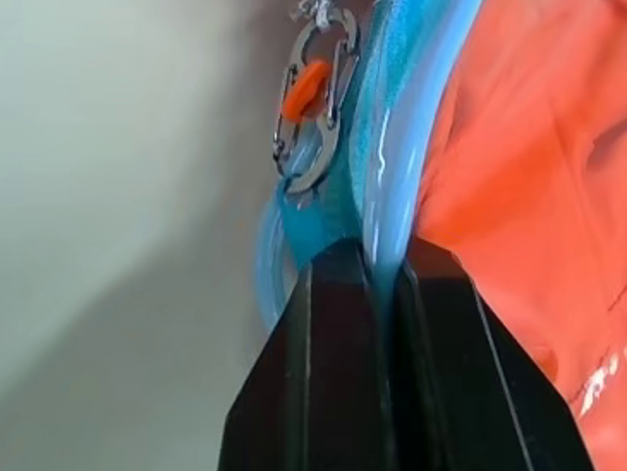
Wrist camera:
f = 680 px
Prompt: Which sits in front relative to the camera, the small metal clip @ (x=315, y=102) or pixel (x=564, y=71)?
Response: The small metal clip @ (x=315, y=102) is in front.

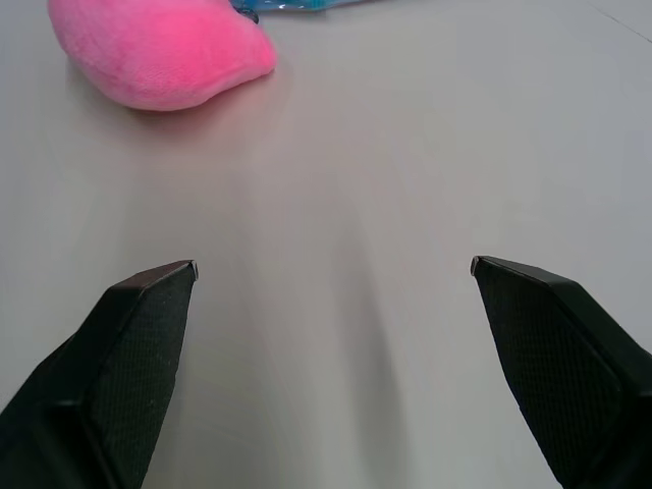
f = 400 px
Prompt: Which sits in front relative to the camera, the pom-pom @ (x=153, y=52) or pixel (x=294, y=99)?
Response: The pom-pom @ (x=153, y=52) is in front.

